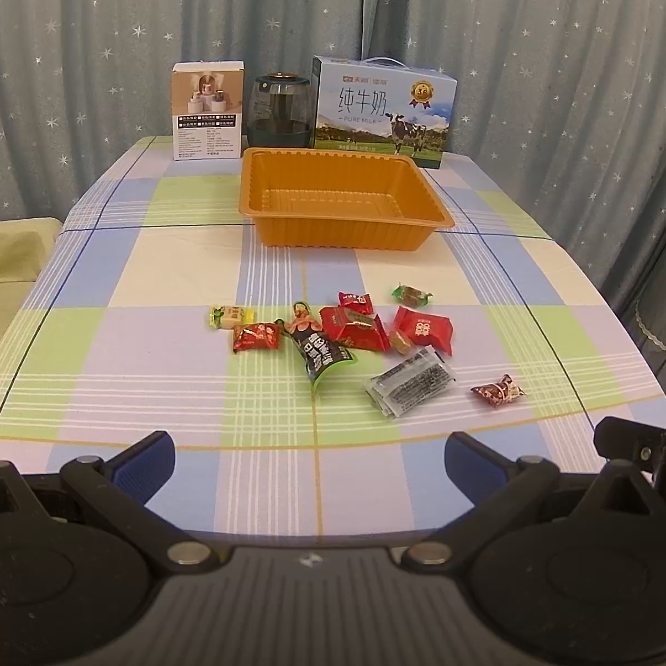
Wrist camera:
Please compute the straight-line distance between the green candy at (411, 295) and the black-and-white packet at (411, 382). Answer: Roughly 14 centimeters.
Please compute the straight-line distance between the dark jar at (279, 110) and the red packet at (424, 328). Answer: Roughly 53 centimeters.
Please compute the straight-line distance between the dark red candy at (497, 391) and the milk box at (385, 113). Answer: Roughly 59 centimeters.
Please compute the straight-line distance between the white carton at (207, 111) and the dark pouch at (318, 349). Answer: Roughly 56 centimeters.
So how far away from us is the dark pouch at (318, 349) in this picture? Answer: Roughly 36 centimeters from the viewpoint.
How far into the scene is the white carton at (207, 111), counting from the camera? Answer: I'd estimate 67 centimeters.
